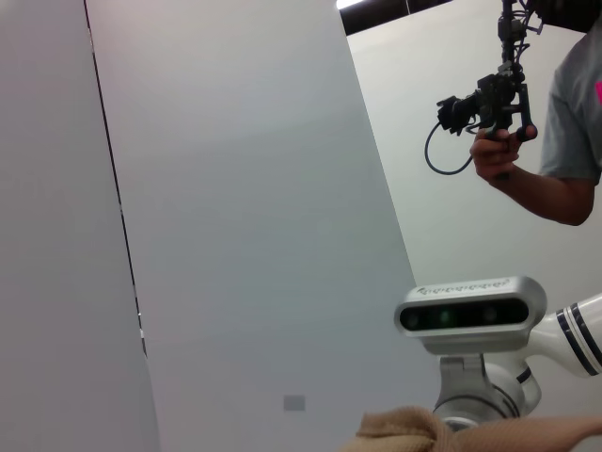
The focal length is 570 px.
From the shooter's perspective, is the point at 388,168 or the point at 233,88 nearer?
the point at 233,88

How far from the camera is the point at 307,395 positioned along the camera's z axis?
2.681ft

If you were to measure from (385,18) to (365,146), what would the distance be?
3302mm

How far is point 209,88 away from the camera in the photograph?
3.011ft

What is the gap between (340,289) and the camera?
83.4cm

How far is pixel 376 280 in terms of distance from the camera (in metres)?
0.827

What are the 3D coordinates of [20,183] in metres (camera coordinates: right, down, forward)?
(-0.339, -0.056, 0.716)

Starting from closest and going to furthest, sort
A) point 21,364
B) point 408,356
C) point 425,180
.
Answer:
point 21,364 → point 408,356 → point 425,180

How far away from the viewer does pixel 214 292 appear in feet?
2.849

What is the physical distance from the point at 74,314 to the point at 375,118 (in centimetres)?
258.1

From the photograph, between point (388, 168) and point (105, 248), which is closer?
point (105, 248)

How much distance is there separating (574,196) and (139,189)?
0.712 meters

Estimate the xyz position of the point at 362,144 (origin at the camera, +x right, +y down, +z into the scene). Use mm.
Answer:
(102, -127, 861)

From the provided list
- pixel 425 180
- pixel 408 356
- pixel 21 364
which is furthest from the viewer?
pixel 425 180

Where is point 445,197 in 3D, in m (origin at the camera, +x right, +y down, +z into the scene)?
(0.724, -0.152, 2.761)

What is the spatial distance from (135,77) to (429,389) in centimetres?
66.3

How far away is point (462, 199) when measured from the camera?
270.5 centimetres

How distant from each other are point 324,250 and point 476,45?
255.5cm

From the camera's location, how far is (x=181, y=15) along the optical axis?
3.095 feet

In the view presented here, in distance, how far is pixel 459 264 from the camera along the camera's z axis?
8.584 ft

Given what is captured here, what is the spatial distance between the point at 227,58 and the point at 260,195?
0.756 feet

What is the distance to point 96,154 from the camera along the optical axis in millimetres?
894
